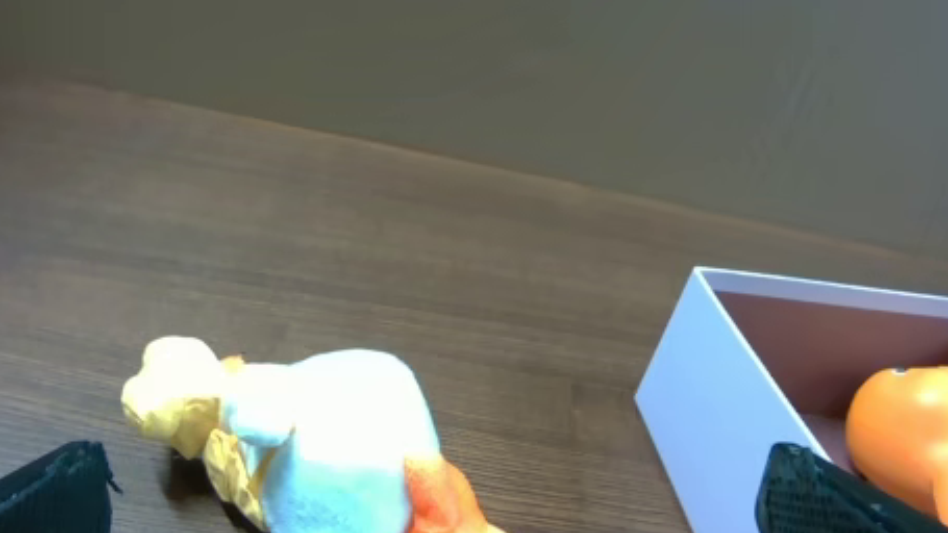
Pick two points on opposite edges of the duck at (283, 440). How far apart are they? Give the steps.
True span ~ 8.4 cm
Edge pixels: (223, 499), (375, 351)
Apparent span = sqrt((375 - 223)**2 + (499 - 351)**2) = 212 px
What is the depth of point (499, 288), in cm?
46.0
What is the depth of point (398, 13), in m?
0.572
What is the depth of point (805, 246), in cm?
60.8
